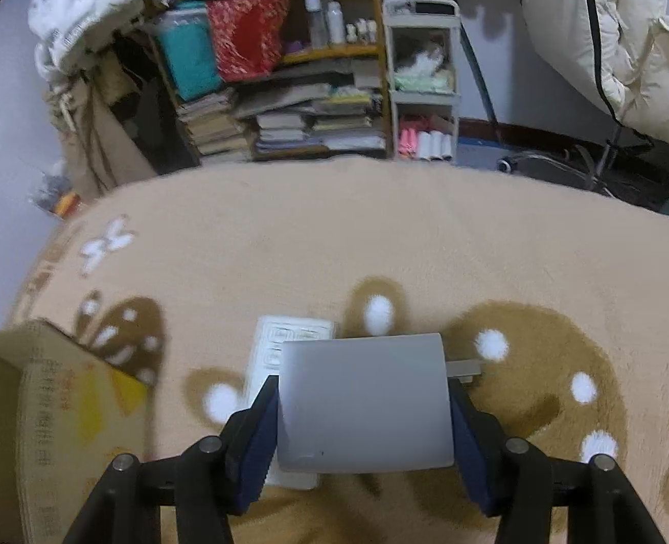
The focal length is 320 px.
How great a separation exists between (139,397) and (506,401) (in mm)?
244

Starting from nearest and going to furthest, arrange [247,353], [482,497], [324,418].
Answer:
[482,497], [324,418], [247,353]

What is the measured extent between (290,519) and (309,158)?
3.368 ft

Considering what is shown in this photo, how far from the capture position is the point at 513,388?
159 millimetres

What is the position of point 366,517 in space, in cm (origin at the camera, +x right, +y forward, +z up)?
(1.5, 13.4, -13.4)

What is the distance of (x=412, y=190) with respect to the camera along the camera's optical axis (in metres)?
0.283

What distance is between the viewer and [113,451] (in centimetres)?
13.2

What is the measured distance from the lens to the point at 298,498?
14.5cm

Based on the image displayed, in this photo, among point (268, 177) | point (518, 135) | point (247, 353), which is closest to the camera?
point (247, 353)

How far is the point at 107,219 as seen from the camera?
0.369 metres

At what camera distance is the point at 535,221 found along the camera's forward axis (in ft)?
0.788

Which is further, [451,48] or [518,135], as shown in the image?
[518,135]

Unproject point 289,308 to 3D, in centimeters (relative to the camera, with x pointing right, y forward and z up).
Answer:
(-3.3, 22.3, -2.6)

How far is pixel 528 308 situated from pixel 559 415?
0.257ft

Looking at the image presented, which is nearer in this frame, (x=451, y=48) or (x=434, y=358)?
(x=434, y=358)

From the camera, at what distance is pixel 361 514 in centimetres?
13.6

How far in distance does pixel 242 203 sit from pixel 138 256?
5.00 inches

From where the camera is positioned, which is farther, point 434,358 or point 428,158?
point 428,158

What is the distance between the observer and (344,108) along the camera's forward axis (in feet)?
2.840

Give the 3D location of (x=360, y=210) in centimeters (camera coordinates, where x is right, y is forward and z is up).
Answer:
(2.2, 27.5, 5.5)

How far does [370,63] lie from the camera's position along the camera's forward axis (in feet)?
2.516

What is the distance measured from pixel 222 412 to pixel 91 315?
7.63 inches

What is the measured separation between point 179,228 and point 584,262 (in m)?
0.388
